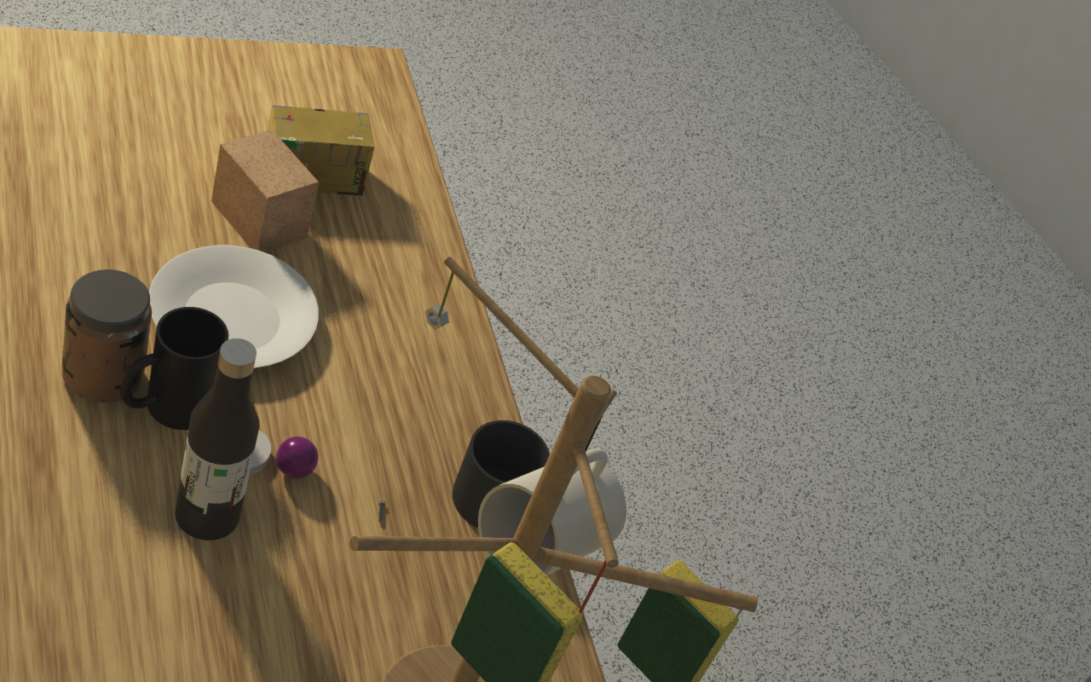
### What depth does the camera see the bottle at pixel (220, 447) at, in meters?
1.32

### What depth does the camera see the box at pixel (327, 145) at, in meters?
1.72

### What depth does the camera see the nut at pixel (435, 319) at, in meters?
1.15

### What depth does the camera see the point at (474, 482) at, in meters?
1.47

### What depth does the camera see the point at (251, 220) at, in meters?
1.66

